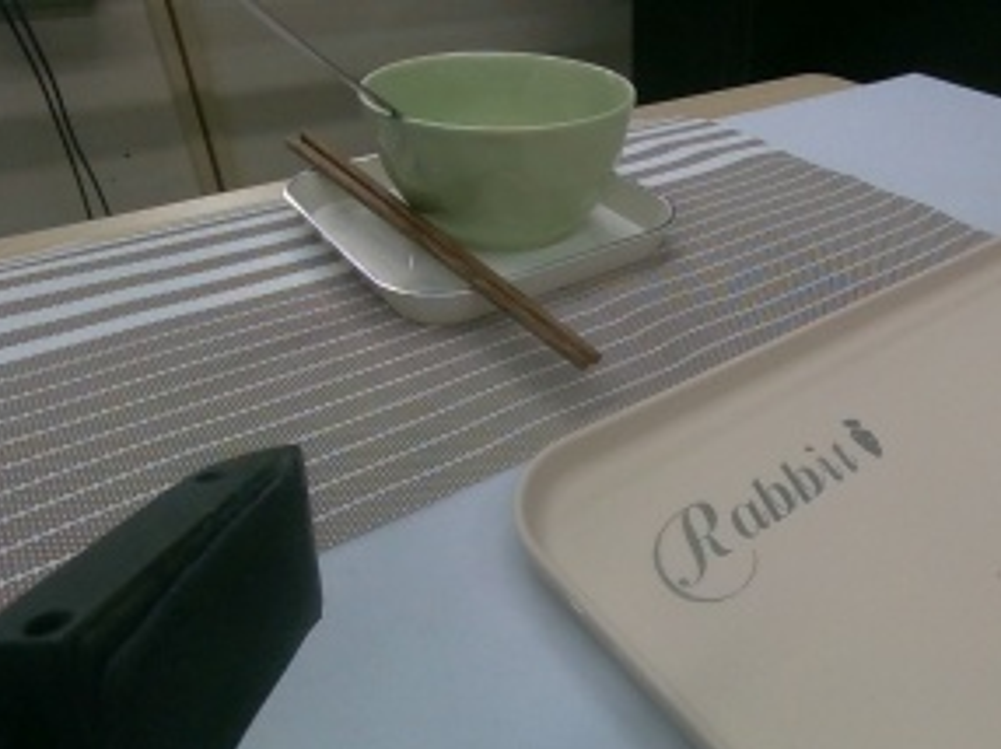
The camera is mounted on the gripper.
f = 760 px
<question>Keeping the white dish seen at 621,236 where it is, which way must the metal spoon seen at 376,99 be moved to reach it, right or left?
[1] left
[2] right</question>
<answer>[2] right</answer>
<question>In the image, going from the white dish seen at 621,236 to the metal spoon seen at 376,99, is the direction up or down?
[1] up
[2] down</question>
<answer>[1] up</answer>
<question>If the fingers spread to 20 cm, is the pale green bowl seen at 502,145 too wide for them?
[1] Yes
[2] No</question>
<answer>[2] No</answer>
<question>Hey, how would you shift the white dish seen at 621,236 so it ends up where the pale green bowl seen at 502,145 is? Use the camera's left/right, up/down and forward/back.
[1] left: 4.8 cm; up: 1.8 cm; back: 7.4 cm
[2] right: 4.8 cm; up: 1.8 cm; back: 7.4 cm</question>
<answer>[1] left: 4.8 cm; up: 1.8 cm; back: 7.4 cm</answer>
